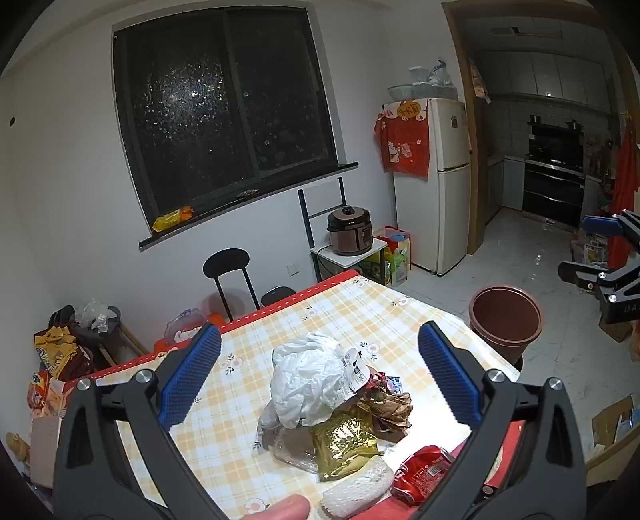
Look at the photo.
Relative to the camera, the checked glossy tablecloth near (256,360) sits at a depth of 57.1 cm.
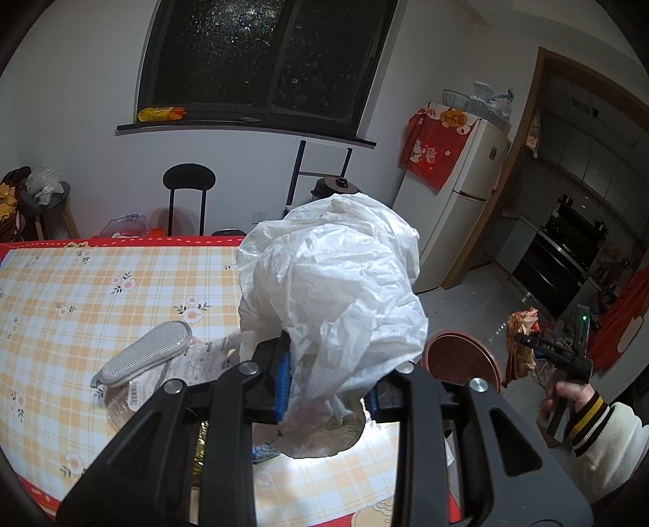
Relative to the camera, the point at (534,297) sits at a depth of 227.4 cm.
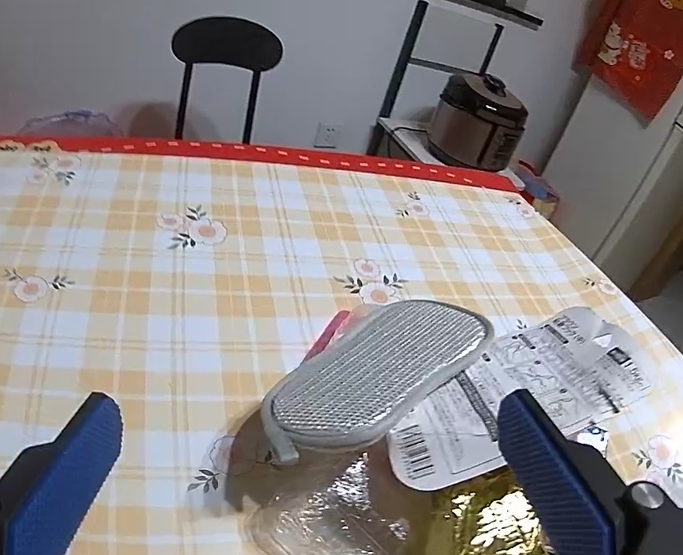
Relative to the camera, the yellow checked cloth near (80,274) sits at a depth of 36.0 cm.
